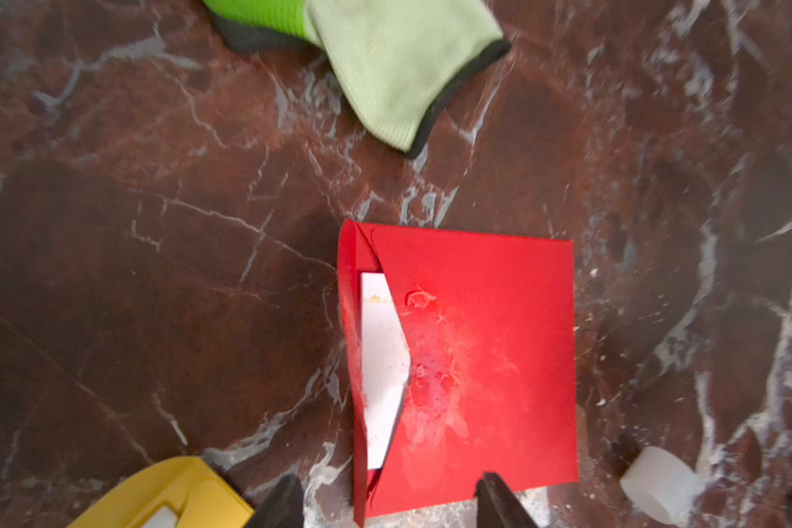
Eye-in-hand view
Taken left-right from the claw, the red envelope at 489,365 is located 4 cm to the right.
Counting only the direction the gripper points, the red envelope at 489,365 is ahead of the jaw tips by 6 cm.
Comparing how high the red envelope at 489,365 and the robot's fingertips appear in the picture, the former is higher.
